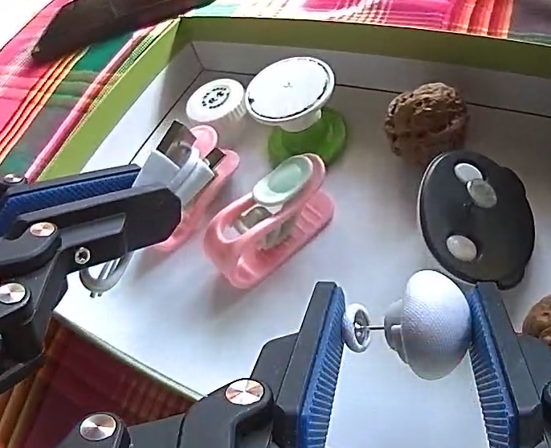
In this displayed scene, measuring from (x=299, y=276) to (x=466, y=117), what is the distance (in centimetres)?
8.0

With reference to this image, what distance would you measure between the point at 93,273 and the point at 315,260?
0.243ft

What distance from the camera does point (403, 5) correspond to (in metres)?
0.235

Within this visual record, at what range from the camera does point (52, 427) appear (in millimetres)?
167

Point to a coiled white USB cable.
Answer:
[180, 169]

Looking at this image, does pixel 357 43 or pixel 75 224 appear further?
pixel 357 43

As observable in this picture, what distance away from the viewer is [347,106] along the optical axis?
201 millimetres

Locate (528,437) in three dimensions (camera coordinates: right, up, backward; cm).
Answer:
(3.8, -3.6, -6.7)

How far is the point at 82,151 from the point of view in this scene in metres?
0.199

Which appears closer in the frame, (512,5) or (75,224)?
(75,224)

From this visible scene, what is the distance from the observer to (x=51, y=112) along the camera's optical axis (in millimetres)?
287

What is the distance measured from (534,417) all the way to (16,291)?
102 millimetres

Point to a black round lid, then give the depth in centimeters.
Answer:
(477, 217), 13.7 centimeters

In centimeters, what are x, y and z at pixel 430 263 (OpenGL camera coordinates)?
(4.9, -1.3, -15.3)

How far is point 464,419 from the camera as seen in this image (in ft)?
0.408

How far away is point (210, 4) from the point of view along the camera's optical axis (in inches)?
11.69

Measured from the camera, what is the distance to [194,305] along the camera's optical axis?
0.570ft

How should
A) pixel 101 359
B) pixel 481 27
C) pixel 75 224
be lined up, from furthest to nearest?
pixel 481 27 → pixel 101 359 → pixel 75 224
